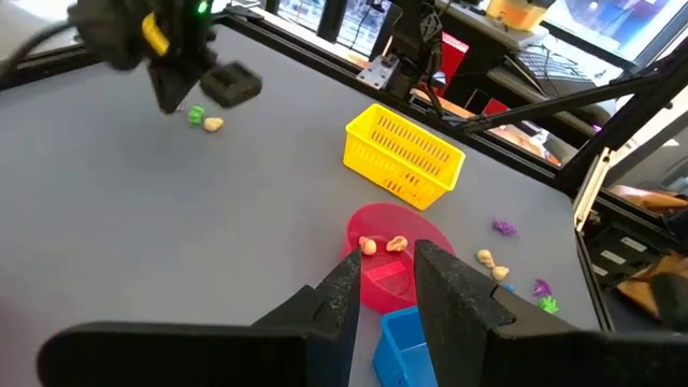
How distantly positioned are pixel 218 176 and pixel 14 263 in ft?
0.588

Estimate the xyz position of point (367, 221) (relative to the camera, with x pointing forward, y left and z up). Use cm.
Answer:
(37.2, -2.1, -2.7)

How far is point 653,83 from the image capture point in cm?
52.2

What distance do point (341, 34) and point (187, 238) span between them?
258.6 cm

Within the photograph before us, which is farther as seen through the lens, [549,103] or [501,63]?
[501,63]

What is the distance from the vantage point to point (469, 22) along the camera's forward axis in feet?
2.956

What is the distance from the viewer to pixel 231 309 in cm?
27.9

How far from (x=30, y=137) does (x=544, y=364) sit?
0.442 metres

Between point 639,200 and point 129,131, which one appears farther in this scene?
point 639,200

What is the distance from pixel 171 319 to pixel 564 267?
49.4 centimetres

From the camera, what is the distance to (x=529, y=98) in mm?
885

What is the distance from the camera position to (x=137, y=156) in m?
0.359

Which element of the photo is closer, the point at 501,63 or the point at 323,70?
the point at 323,70

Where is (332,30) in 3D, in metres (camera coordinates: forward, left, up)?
(2.253, 0.093, 1.082)

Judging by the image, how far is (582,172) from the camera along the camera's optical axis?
0.629m

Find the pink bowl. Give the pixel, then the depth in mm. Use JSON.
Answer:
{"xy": [389, 263], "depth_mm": 371}

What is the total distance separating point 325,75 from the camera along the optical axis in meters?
0.660

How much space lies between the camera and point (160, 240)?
0.301 meters
